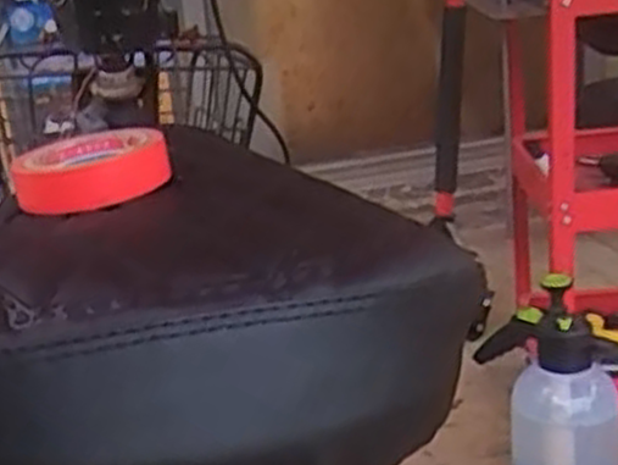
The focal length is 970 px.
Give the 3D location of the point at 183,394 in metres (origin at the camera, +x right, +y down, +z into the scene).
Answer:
(-0.033, 0.043, 0.255)

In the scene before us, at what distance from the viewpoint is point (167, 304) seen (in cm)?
25.9

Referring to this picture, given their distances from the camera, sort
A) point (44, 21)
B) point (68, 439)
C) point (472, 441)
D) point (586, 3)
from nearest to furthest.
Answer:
point (68, 439)
point (586, 3)
point (472, 441)
point (44, 21)

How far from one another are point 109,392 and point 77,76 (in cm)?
64.7

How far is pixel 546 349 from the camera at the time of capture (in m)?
1.293

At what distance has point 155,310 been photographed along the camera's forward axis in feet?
0.844

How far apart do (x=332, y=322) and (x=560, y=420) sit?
110.7 centimetres

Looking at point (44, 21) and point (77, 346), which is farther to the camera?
point (44, 21)

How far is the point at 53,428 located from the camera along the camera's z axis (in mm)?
251

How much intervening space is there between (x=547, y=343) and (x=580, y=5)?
1.455 feet

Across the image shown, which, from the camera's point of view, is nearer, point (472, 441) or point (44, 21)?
point (472, 441)

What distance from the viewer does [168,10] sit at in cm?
70.7

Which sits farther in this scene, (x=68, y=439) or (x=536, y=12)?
(x=536, y=12)

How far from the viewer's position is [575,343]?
126.9cm

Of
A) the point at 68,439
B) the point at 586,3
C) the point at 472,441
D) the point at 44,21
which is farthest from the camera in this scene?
the point at 44,21

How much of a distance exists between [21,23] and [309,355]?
1.841 meters

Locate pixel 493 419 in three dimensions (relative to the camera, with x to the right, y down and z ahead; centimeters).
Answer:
(30.6, 31.1, 164.4)

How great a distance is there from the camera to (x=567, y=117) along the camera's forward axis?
1330mm

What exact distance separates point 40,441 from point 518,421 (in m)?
1.194

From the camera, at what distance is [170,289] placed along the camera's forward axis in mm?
263

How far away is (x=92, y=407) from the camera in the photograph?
0.252m

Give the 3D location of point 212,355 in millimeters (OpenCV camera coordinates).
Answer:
(-26, 33, 257)

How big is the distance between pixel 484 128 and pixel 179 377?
2.093 m
